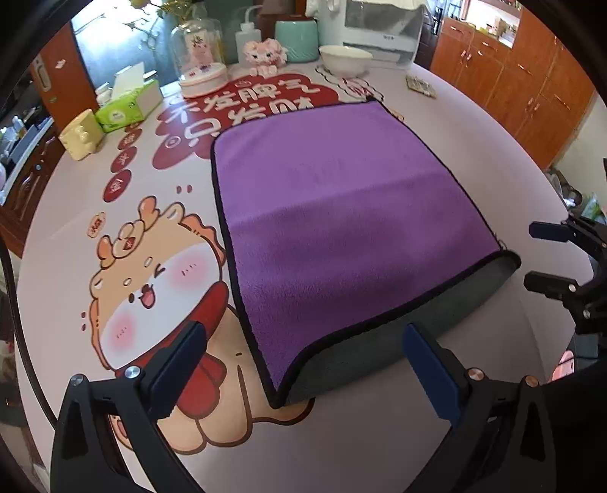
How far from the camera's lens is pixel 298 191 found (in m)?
0.228

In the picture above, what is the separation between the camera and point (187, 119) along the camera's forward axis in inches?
12.30

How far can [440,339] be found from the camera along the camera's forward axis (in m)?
0.169

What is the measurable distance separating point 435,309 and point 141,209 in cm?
32.4

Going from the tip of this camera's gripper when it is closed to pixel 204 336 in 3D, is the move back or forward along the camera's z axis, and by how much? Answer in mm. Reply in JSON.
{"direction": "back", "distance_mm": 25}

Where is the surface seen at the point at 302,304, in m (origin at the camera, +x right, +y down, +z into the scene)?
(0.000, 0.036, 0.177)

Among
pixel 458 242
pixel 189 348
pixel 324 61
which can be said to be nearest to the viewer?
pixel 189 348

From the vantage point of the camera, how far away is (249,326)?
171 millimetres

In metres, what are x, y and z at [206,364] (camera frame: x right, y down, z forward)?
(-0.076, 0.085, 0.160)

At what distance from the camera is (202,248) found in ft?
0.672

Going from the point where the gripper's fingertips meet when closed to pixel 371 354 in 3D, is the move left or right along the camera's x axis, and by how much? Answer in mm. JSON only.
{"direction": "right", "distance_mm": 51}

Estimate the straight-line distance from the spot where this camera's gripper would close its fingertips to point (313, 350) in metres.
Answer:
0.033

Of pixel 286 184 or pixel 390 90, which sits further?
pixel 390 90

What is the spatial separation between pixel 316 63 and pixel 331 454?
2.298ft

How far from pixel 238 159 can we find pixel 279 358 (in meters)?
0.218

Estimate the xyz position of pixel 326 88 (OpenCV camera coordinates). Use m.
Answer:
(0.046, -0.318, 0.355)

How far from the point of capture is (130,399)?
48mm

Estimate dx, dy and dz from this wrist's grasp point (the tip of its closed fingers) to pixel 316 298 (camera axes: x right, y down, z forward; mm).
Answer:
(11, -3, 48)

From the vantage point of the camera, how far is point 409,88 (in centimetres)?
38.9

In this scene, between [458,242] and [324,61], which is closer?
[458,242]

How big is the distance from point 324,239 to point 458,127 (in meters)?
0.393

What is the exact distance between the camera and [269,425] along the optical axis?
0.464ft

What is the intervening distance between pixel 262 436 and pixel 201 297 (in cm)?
12.5

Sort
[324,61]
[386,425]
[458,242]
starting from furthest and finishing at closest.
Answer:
[324,61], [458,242], [386,425]

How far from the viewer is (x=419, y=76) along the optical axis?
0.450 metres

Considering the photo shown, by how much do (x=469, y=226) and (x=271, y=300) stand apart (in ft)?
0.752

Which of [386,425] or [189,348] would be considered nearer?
[189,348]
